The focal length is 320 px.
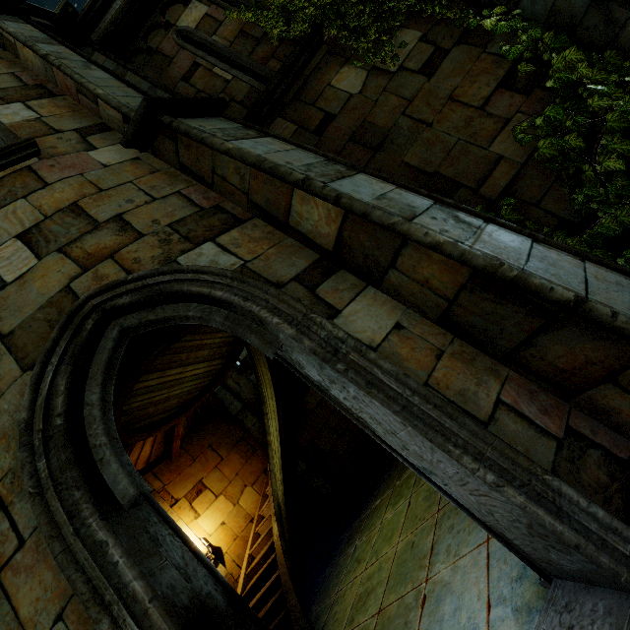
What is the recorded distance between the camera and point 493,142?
156 inches

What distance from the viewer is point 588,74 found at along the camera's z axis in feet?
11.6

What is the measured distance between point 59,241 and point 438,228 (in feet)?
10.5

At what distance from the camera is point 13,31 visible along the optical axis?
4332mm

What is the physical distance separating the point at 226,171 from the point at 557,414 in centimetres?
346

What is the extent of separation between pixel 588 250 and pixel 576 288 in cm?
179

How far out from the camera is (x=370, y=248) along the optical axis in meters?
2.58

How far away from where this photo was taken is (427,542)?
178 inches

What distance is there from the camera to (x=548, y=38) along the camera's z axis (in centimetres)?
379

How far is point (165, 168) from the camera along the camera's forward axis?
3.58 meters

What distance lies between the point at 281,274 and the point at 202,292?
0.67 metres

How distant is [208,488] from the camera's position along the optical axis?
9.59 meters

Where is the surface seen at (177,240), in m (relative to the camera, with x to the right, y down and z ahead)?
(-1.24, -0.67, 2.85)

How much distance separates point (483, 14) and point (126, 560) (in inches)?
259

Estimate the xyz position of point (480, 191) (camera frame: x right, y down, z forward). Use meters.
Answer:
(2.04, -1.52, 3.88)

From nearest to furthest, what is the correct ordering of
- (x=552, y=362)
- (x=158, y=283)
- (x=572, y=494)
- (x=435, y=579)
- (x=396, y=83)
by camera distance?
1. (x=572, y=494)
2. (x=552, y=362)
3. (x=158, y=283)
4. (x=435, y=579)
5. (x=396, y=83)

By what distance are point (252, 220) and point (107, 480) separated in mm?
2447

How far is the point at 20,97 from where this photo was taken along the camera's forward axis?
3986mm

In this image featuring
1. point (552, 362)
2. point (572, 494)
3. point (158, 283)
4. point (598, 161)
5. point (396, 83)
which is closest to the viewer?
point (572, 494)

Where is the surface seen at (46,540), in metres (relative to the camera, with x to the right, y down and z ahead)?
(-1.45, 1.22, 1.71)

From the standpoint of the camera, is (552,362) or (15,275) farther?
(15,275)

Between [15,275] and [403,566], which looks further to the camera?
[403,566]
